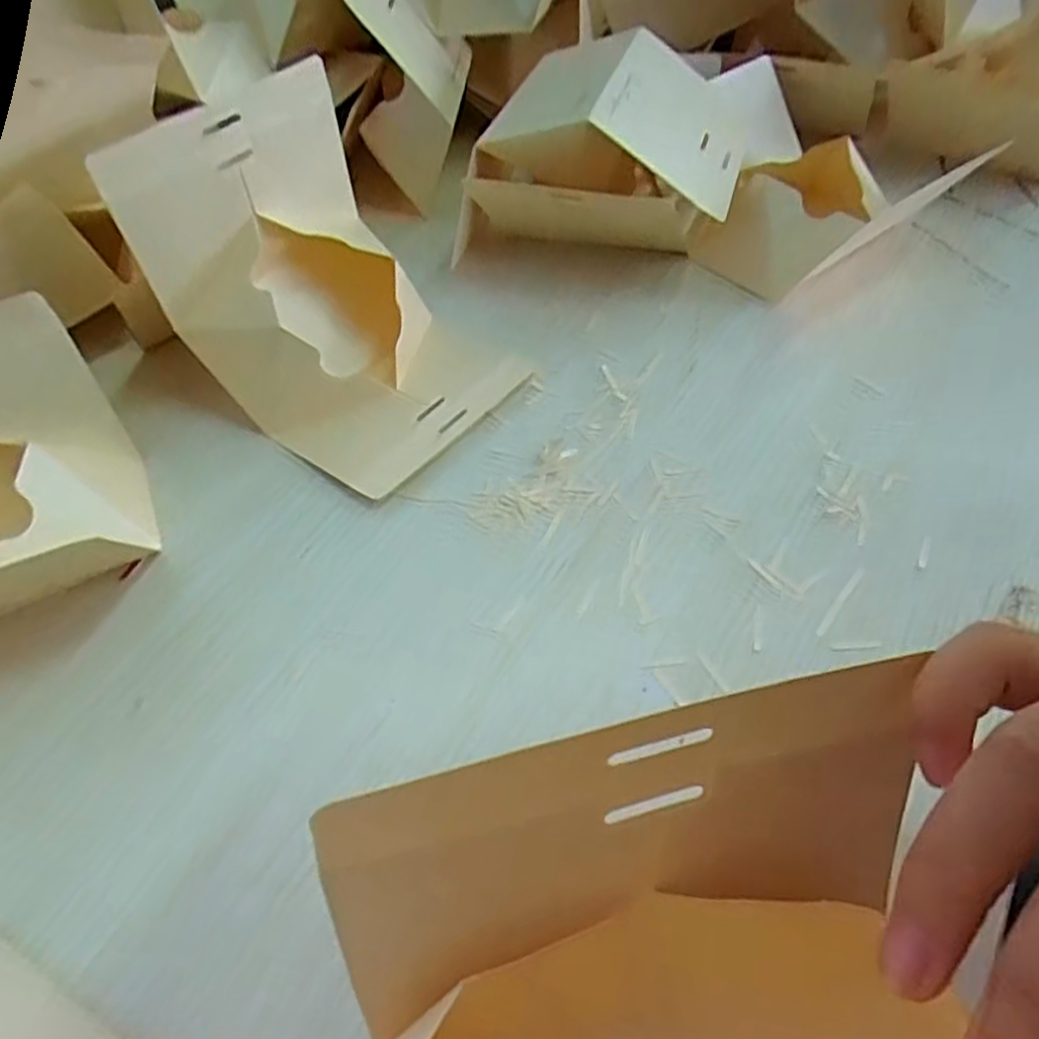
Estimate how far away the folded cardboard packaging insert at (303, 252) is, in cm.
37.2
